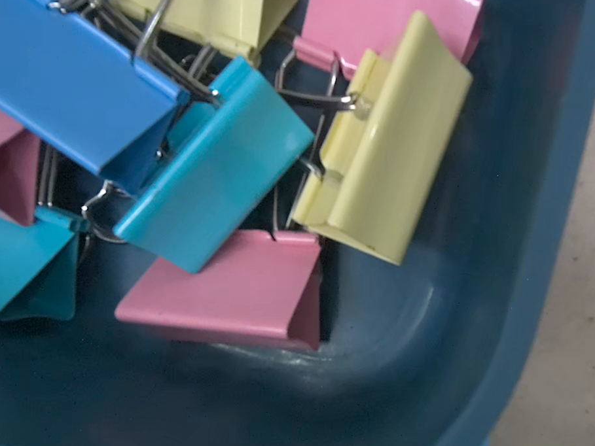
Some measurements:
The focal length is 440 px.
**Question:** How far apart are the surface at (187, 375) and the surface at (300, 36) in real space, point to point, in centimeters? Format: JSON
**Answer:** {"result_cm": 10}

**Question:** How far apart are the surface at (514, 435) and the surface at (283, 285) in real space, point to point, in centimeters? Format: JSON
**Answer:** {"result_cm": 8}

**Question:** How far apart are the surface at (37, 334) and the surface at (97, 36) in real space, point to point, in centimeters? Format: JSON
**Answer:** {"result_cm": 8}

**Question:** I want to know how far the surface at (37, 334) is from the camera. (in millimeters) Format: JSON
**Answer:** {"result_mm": 150}

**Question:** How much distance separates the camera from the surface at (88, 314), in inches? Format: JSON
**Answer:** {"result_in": 6}

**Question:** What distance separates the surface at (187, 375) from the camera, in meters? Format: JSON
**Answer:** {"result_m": 0.14}

